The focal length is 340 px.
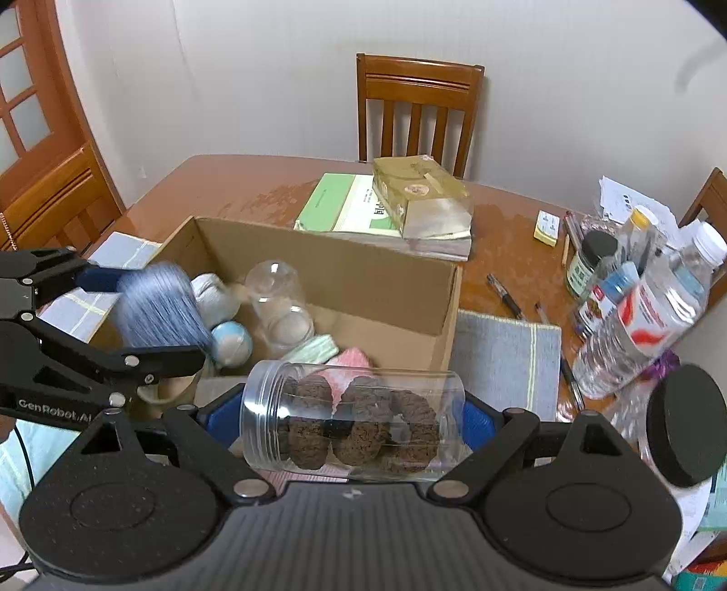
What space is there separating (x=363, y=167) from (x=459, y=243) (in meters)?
0.274

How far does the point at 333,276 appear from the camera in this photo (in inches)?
12.91

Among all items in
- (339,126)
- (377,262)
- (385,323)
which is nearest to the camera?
(377,262)

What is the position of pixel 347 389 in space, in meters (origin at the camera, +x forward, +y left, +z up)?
(0.111, 0.003, -0.027)

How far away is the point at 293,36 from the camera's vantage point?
84.0 centimetres

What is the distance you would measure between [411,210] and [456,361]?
0.582 ft

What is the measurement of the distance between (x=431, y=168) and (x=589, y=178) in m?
0.885

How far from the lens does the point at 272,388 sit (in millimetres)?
109

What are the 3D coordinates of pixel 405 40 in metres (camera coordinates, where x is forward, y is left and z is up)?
(0.772, -0.153, 0.818)

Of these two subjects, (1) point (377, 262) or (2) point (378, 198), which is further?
(2) point (378, 198)

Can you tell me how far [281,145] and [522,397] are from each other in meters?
1.276

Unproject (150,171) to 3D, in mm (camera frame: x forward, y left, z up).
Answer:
(1550, 1171, 794)

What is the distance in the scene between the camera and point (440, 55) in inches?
30.66

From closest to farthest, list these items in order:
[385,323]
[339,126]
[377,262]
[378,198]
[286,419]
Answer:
[286,419] < [377,262] < [385,323] < [378,198] < [339,126]

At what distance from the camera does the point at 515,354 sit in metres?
0.327

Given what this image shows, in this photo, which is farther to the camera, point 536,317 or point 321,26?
point 321,26

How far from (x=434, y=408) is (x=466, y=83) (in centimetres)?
100.7

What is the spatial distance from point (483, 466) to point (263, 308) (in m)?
0.248

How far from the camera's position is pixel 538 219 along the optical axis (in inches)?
18.26

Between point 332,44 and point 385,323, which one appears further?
point 332,44

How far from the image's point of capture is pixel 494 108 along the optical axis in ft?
2.808

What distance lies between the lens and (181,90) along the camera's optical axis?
3.603ft

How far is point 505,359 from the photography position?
326 mm
